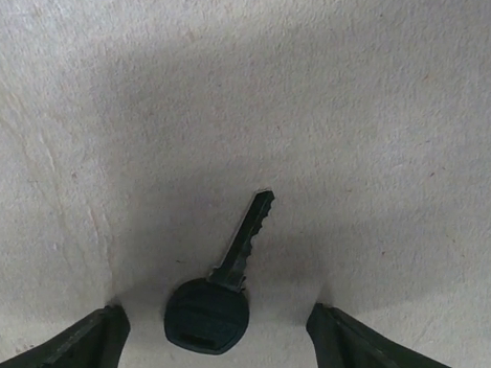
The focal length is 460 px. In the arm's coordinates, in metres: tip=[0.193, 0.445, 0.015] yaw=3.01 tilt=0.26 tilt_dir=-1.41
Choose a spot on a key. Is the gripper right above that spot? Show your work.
Key: pixel (205, 311)
Going straight down, the gripper lands at: (219, 313)
Offset right in the image: about -0.004 m
Offset up in the image: about 0.003 m
Image right, in the arm's axes = (cos(yaw), sin(yaw)) = (cos(3.01), sin(3.01)) = (-0.991, 0.131)
Image up, in the arm's axes = (-sin(yaw), cos(yaw)) = (-0.131, -0.991)
Move = offset right * image right + offset up * image up = -0.004 * (-0.991, 0.131) + 0.003 * (-0.131, -0.991) = (0.004, -0.003) m
Goal = tip + move = (0.193, 0.445) + (0.004, -0.003) = (0.197, 0.442) m
Length of the move = sqrt(0.004^2 + (-0.003)^2) = 0.005 m
Lined up (within 0.02 m)? 0.005 < 0.02, so yes
